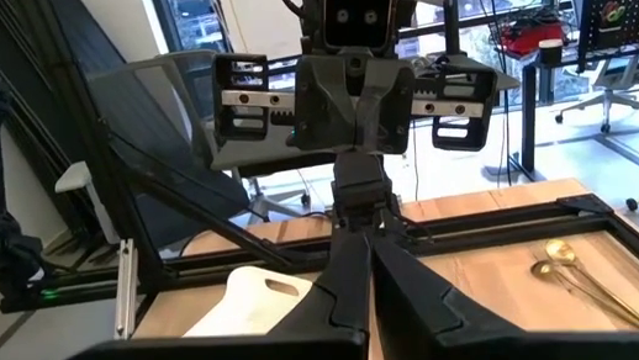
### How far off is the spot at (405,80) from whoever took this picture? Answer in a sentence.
The spot at (405,80) is at a depth of 0.25 m.

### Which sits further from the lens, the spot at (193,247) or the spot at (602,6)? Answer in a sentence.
When the spot at (602,6) and the spot at (193,247) are compared by camera distance, the farther is the spot at (602,6).

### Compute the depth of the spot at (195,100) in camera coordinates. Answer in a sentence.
The spot at (195,100) sits 2.05 m from the camera.

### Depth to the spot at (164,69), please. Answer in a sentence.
The z-distance from the camera to the spot at (164,69) is 1.98 m.

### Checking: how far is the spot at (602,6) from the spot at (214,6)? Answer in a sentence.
Between the spot at (602,6) and the spot at (214,6), the distance is 2.47 m.

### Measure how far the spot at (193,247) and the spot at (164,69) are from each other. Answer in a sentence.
The vector from the spot at (193,247) to the spot at (164,69) has a length of 1.46 m.

